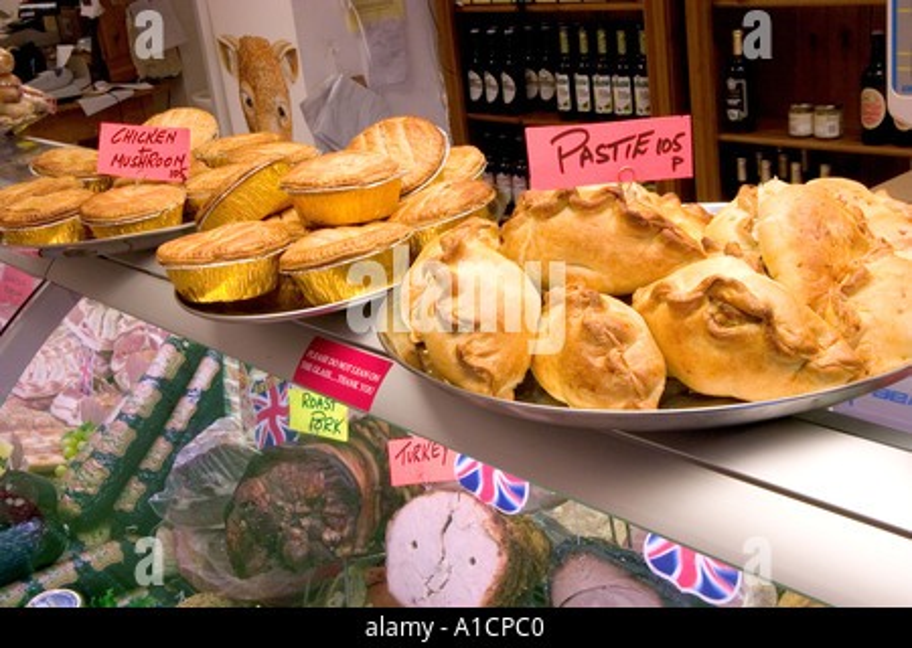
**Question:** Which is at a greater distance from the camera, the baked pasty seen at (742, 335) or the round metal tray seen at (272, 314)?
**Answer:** the round metal tray

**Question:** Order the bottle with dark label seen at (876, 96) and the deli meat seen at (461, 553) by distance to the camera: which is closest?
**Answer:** the deli meat

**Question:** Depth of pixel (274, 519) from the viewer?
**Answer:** ~5.5 feet

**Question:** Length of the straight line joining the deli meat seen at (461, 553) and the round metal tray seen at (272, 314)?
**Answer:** ~1.2 feet

